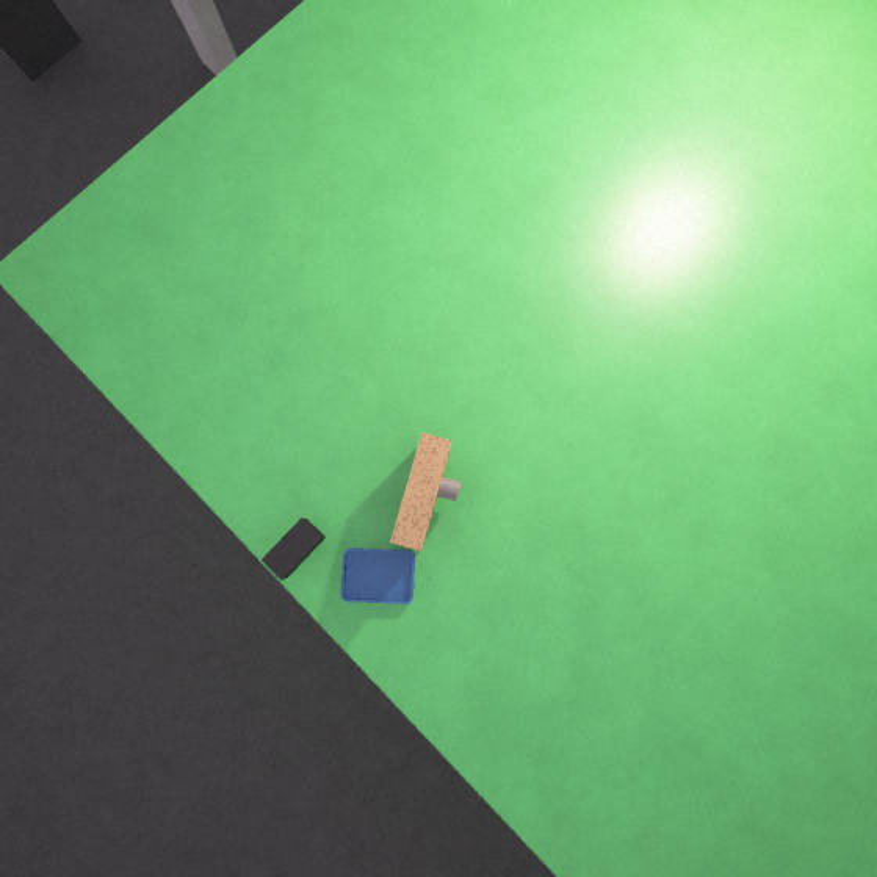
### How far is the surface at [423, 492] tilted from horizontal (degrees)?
about 0°

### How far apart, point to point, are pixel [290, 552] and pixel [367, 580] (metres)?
about 0.095 meters

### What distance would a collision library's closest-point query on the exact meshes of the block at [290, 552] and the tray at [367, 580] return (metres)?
about 0.029 meters

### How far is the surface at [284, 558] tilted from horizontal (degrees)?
about 0°

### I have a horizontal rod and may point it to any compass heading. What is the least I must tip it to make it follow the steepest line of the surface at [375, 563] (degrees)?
about 0°

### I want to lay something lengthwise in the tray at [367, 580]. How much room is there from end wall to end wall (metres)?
about 0.078 meters

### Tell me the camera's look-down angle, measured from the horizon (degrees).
about 82°

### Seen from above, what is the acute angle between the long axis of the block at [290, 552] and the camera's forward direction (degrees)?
about 43°

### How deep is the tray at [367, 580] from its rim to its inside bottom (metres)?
about 0.008 meters

